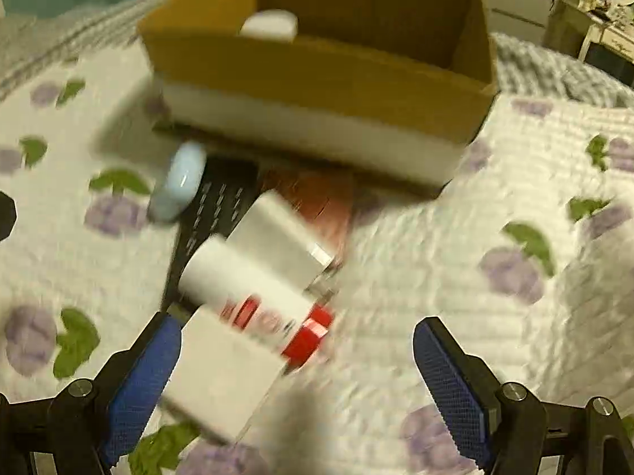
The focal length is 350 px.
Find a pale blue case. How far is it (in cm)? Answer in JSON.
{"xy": [180, 181], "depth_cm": 20.0}
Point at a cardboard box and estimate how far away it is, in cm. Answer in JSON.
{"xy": [321, 72], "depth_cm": 16.3}
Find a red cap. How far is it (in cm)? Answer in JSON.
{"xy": [308, 336], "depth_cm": 15.2}
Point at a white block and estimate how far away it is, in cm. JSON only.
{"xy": [282, 241], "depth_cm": 17.5}
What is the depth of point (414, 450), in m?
0.128
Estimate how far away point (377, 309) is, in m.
0.178
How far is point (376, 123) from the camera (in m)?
0.180
